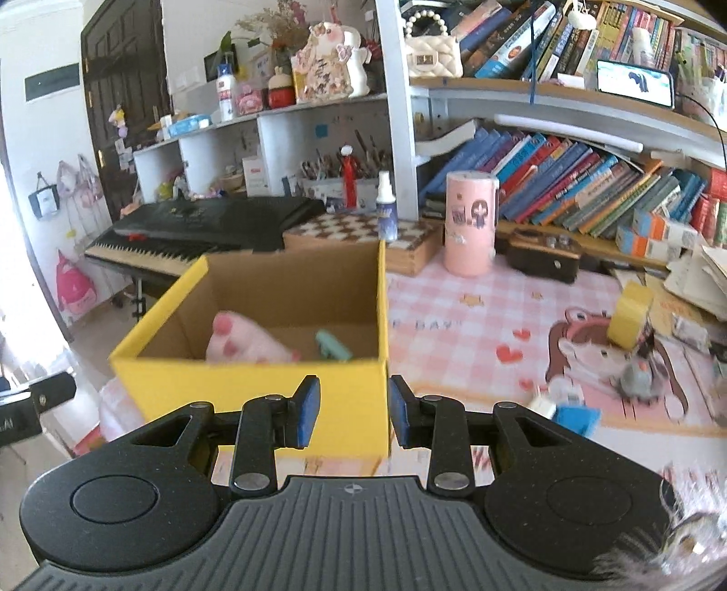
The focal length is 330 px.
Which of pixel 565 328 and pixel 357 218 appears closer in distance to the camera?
pixel 565 328

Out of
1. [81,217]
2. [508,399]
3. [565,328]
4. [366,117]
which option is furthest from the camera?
[81,217]

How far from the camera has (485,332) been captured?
0.41 meters

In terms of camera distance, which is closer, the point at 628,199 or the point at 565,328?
the point at 565,328

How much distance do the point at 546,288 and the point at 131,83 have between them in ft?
6.86

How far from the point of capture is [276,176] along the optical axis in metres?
0.90

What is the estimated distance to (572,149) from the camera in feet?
1.65

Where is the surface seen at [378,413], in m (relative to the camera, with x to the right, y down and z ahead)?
(0.021, 0.082, 0.241)

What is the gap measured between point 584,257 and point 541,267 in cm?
13.9

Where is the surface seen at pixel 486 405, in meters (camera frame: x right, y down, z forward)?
(0.138, 0.105, 0.313)

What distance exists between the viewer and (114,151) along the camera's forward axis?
1654mm

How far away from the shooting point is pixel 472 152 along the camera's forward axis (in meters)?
0.62

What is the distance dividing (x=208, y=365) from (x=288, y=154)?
83.4 cm

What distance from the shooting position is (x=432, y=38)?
46.8 centimetres

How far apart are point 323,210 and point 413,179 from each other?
0.25 metres

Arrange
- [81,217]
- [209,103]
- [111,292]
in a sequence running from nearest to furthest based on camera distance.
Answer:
[209,103] < [81,217] < [111,292]

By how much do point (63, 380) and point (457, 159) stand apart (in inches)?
28.33

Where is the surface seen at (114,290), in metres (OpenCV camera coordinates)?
(-1.838, -0.092, 2.191)

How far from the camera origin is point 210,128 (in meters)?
0.89

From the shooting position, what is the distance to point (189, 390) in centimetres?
24.5

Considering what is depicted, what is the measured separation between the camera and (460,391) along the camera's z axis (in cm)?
33.5

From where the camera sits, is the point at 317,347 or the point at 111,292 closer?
the point at 317,347

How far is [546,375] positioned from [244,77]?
48.91 inches
